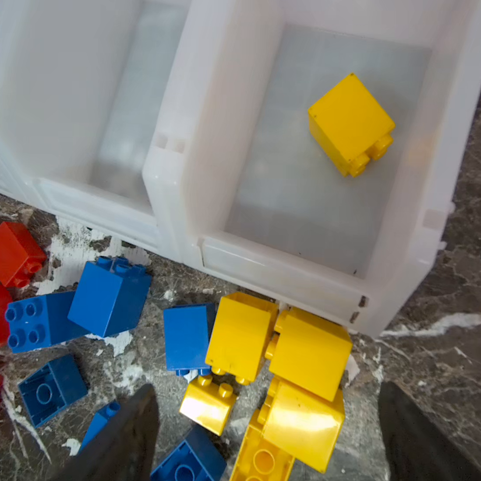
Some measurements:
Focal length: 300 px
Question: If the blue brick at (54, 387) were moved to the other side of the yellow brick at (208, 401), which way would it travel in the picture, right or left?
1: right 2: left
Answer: 1

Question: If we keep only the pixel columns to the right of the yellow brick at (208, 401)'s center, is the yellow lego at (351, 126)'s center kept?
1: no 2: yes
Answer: 2

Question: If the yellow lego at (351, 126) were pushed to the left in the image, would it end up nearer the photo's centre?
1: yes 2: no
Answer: 1

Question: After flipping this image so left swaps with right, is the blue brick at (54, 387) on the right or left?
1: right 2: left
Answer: 1

